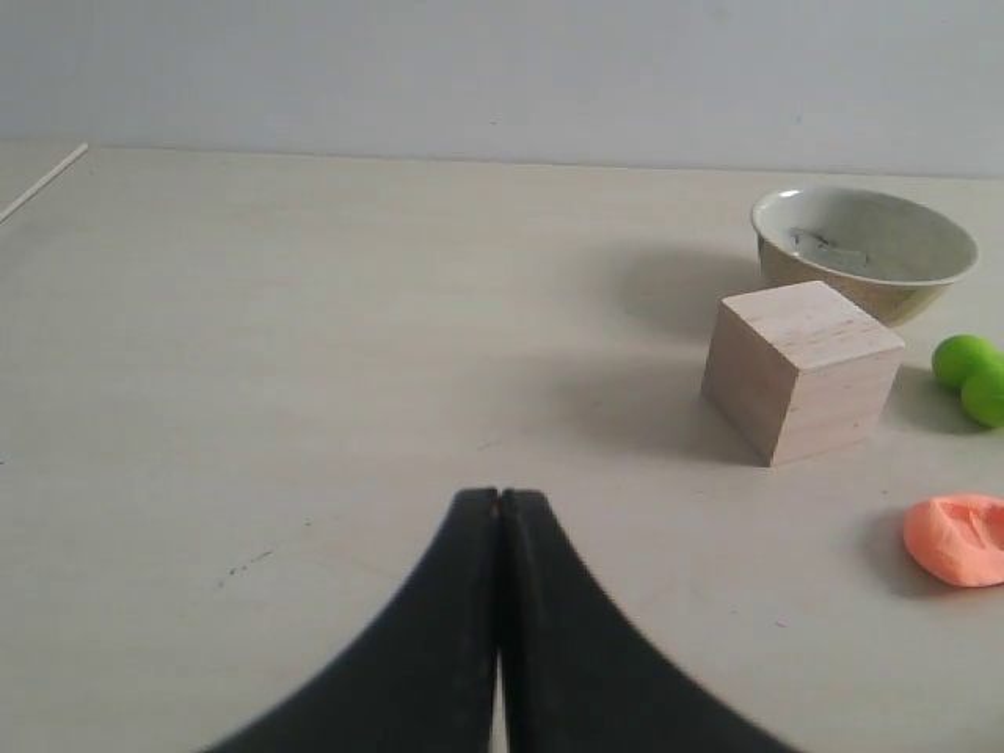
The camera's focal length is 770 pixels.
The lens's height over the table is 26.4cm.
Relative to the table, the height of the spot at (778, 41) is 10.5cm.
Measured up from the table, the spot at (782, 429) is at 2.5cm.
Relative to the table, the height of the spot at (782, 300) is 6.0cm.
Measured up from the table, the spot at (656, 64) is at 8.5cm.
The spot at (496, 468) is 0.0cm above the table.
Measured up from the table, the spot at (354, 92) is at 5.5cm.
